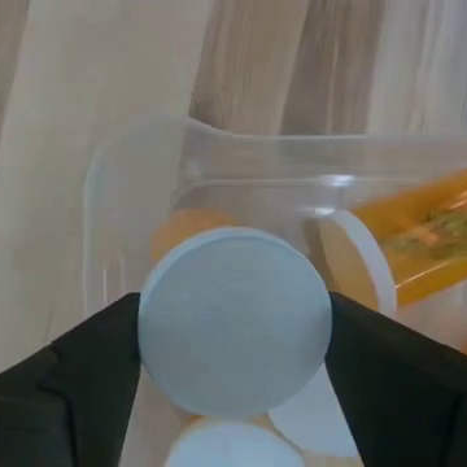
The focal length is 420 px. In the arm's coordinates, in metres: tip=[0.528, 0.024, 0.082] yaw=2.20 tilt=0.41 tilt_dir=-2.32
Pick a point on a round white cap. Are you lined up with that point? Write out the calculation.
Round white cap: pixel (235, 305)
Going straight down, the gripper lands at: (232, 306)
Gap right in the picture ≈ 0.000 m
Gap up in the picture ≈ 0.001 m
Picture right, in the arm's axes = (cos(yaw), sin(yaw)) = (cos(2.20), sin(2.20)) = (-0.589, 0.808)
Picture up, in the arm's axes = (-sin(yaw), cos(yaw)) = (-0.808, -0.589)
Move = gap right × picture right + gap up × picture up = 0.000 × (-0.589, 0.808) + 0.001 × (-0.808, -0.589) = (-0.001, -0.001) m
Goal = tip + move = (0.528, 0.024) + (-0.001, -0.001) = (0.527, 0.023) m
Distance to move = √((-0.001)² + (-0.001)²) = 0.001 m
Lined up (within 0.02 m)? 0.001 < 0.02, so yes
